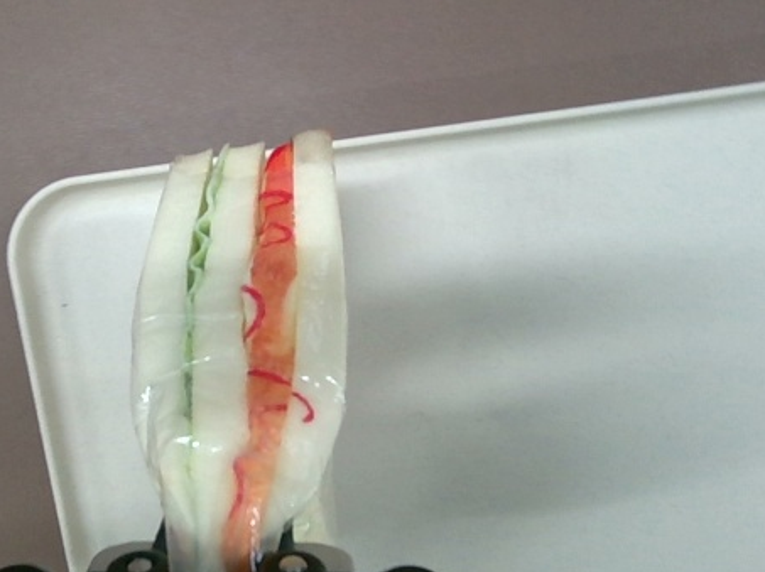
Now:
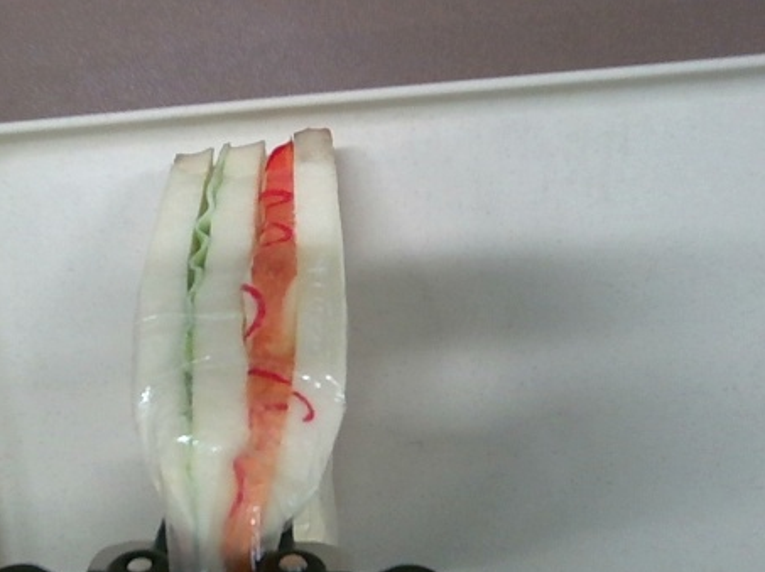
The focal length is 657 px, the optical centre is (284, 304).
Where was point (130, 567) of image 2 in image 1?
on the gripper
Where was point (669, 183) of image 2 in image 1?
[608, 196]
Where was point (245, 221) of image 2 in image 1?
moved
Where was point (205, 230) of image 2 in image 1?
moved
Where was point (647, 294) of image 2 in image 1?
[597, 285]
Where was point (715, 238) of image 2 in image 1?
[647, 238]
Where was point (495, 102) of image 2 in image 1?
[467, 139]
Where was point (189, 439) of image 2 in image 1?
moved
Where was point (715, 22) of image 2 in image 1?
[634, 71]
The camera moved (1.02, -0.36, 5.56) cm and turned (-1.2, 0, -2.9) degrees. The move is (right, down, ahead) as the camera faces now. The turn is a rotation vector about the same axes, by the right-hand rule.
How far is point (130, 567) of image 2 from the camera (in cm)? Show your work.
In image 1: it moves with the camera, so can't triangulate
Depth ≈ 11.6 cm
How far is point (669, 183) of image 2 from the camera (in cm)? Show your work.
In image 1: (608, 196)
Lens distortion: small
With the camera's turn undone = (608, 196) rotated by (1.2, 0, 2.9) degrees = (615, 198)
Disparity in x = 615 - 669 = -54 px
Pixels from centre = 615 - 284 = 331 px
Depth = (focal length · move right - pixels from centre · move ahead) / disparity = (657 · 1.02 - 331 · 5.56) / (-54) = (670.14 - 1840.36) / (-54) = -1170.22 / (-54) = 21.7 cm
